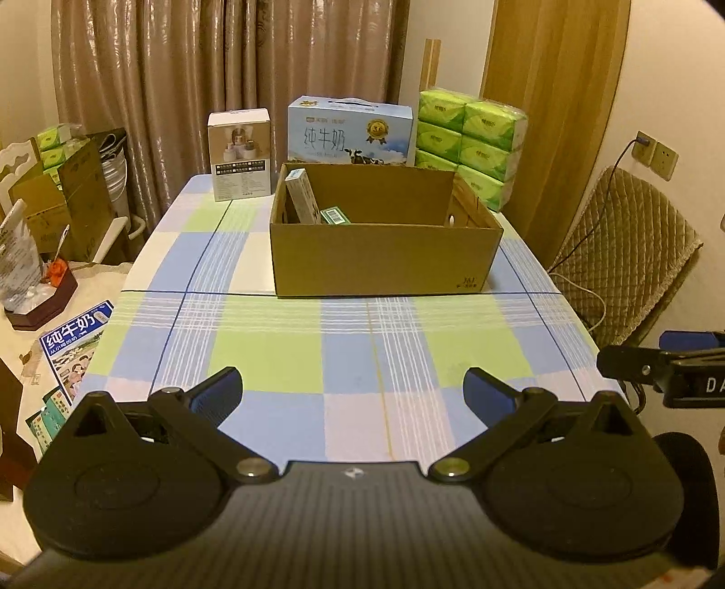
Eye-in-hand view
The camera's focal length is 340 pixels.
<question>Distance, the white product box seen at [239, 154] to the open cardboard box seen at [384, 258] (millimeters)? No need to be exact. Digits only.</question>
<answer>412</answer>
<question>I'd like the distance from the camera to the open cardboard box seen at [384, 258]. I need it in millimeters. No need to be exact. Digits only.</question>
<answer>470</answer>
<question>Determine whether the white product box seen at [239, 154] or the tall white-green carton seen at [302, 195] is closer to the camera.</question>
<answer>tall white-green carton</answer>
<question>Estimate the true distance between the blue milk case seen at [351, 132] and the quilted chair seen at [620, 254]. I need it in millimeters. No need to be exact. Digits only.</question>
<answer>815</answer>
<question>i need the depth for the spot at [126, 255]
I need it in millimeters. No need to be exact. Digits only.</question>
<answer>1331</answer>
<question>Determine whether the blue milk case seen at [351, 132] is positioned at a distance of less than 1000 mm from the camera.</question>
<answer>yes</answer>
